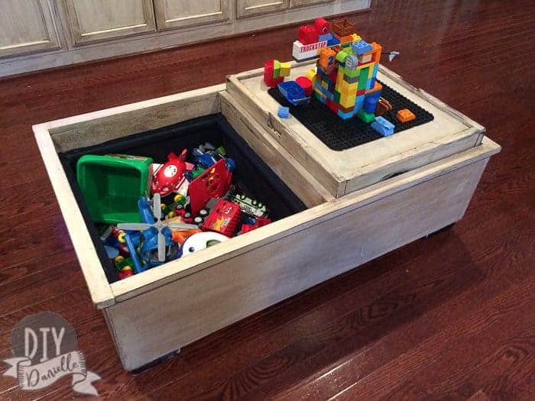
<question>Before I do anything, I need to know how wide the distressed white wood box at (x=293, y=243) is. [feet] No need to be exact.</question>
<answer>Probably around 2 feet.</answer>
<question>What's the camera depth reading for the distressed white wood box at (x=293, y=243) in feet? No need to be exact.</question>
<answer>Somewhere near 6 feet.</answer>
